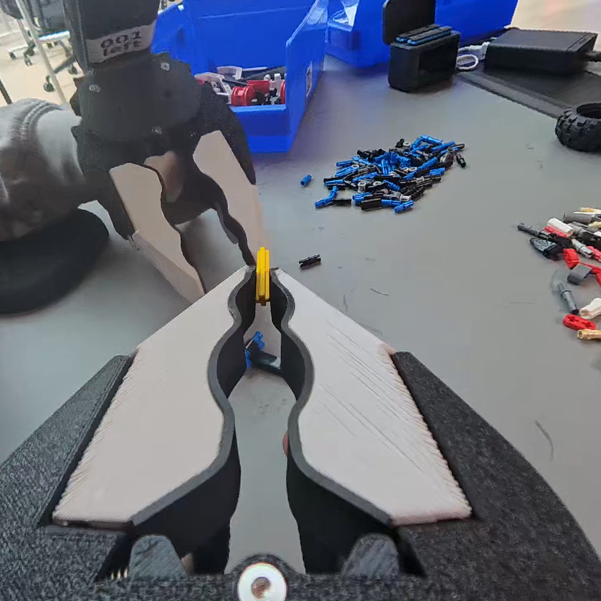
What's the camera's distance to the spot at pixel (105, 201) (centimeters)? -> 23.6 cm
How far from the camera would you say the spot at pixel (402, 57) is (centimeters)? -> 52.5 cm
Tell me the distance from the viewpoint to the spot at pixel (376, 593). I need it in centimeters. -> 5.1 cm
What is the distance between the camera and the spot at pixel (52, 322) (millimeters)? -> 299 mm
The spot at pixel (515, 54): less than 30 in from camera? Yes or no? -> yes
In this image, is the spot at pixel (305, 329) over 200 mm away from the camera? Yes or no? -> no
